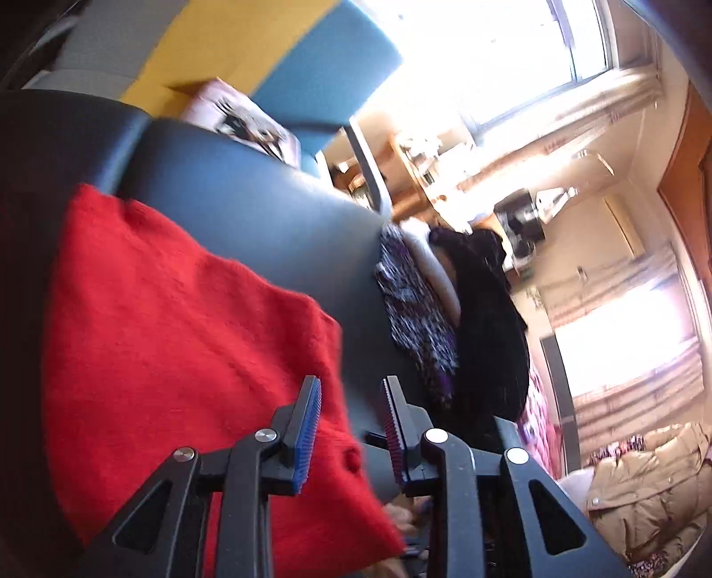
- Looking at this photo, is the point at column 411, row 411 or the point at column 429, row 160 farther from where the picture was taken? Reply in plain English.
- That would be the point at column 429, row 160.
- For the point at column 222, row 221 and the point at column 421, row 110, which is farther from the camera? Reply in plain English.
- the point at column 421, row 110
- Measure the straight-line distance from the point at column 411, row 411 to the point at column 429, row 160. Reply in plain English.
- That's roughly 139.7 centimeters.
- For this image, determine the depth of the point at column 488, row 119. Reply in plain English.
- 125.5 centimeters.
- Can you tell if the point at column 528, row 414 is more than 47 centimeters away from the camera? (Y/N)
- Y
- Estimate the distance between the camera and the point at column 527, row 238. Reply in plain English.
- About 211.8 centimeters from the camera.
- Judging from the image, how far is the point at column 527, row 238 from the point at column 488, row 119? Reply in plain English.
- It's about 128.4 centimeters.
